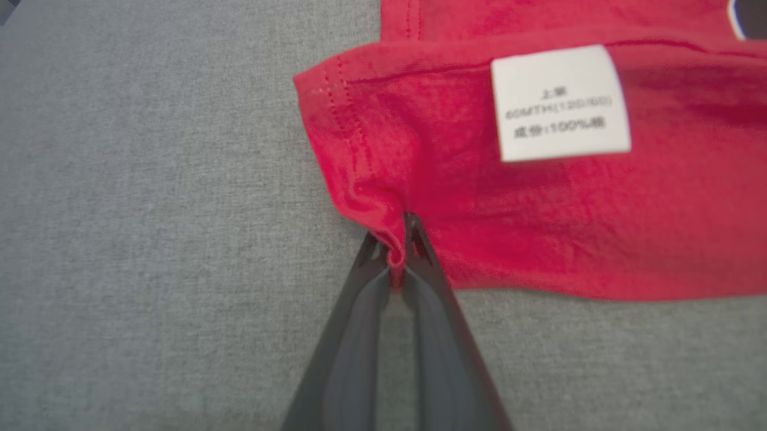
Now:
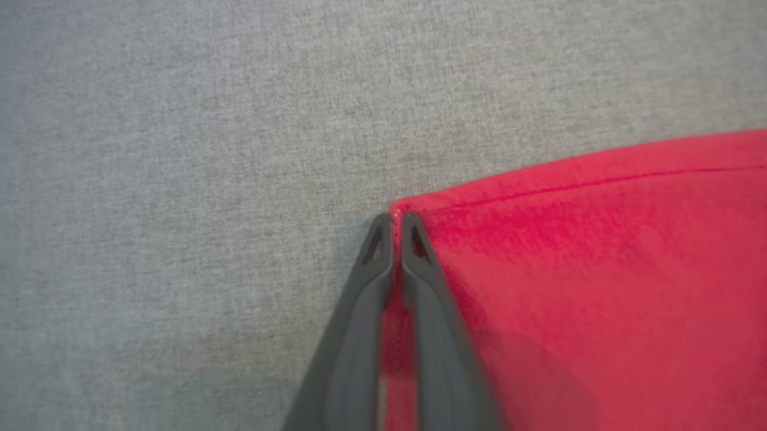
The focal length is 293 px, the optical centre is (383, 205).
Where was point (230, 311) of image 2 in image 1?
[273, 31]
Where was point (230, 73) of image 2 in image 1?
out of view
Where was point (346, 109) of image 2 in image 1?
out of view
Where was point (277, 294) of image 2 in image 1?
[310, 18]
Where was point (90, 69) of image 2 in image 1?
out of view
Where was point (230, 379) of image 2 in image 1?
[263, 71]
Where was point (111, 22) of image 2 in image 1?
out of view
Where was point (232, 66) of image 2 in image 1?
out of view
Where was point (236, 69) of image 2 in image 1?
out of view
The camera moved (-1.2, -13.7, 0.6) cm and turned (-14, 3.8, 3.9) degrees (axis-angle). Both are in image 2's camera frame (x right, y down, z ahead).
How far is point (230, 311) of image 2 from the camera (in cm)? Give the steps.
In image 1: (273, 31)
Lens distortion: small
Corrected for the turn = (273, 31) rotated by (14, -3.8, -3.9) degrees = (207, -82)
Parallax in y = -82 - 311 = -393 px
Pixels from centre = -82 - 205 = -287 px
Depth = (focal length · move down - pixels from centre · move ahead) / parallax = (293 · (-13.7) - (-287) · 0.6) / (-393) = (-4014.1 - (-172.2)) / (-393) = -3841.9 / (-393) = 9.8 cm
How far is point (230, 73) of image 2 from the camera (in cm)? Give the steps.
In image 1: out of view, so can't triangulate
Depth ≈ 10.4 cm
